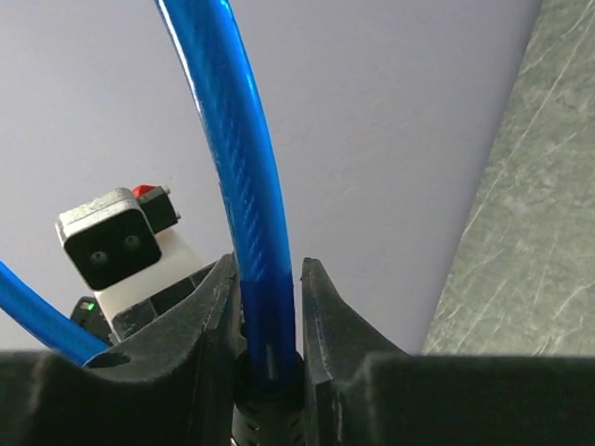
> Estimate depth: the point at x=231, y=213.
It's 104 mm away.
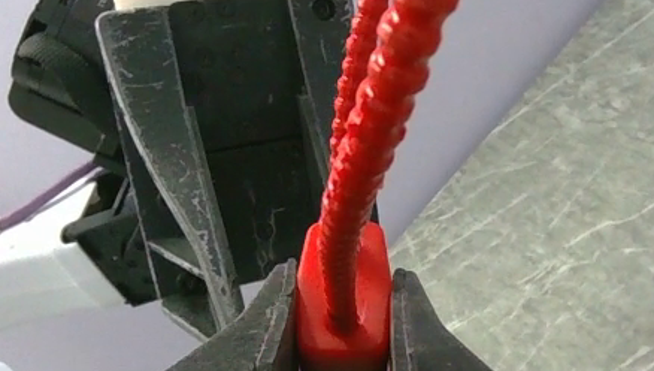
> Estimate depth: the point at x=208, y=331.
It's 216 mm away.
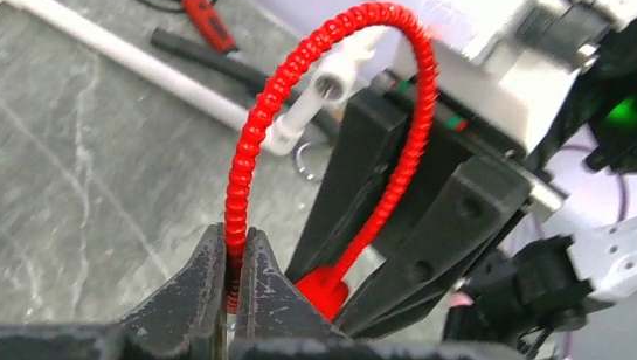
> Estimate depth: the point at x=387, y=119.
It's 180 mm away.
